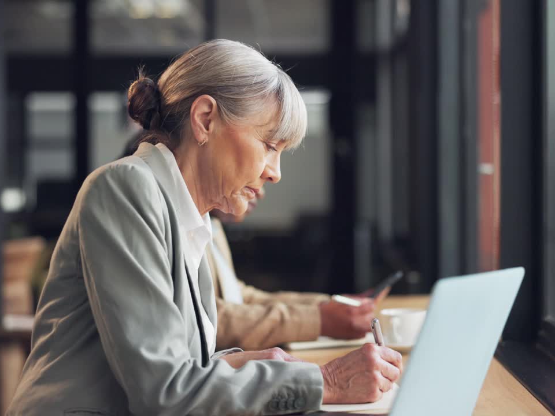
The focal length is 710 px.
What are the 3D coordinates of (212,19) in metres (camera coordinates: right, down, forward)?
(-0.53, -1.54, 5.87)

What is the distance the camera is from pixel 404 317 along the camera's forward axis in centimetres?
169

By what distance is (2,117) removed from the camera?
3.08m

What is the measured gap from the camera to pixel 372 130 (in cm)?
586

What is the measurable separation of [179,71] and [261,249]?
4595mm

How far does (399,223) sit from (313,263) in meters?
1.06

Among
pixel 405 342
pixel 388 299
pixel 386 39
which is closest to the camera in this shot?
pixel 405 342

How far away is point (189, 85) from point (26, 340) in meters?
2.05

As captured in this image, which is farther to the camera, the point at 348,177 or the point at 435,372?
the point at 348,177

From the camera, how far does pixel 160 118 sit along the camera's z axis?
4.39 ft

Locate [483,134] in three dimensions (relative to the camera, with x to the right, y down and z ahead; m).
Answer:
(0.87, -0.31, 2.97)

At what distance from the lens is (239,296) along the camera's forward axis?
85.3 inches

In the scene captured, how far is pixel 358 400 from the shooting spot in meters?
1.18

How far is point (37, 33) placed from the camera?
608cm

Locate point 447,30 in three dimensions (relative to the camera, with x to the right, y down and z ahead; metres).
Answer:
(0.79, -0.82, 3.27)

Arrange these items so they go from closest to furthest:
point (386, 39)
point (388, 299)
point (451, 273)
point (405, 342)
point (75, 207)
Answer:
point (75, 207), point (405, 342), point (388, 299), point (451, 273), point (386, 39)

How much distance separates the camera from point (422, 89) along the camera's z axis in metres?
3.51

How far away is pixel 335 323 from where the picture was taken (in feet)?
5.98

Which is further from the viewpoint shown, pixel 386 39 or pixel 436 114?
pixel 386 39

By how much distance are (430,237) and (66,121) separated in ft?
12.2

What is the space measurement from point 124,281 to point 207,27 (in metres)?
5.09

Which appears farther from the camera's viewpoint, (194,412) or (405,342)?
(405,342)

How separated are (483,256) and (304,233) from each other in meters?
2.96
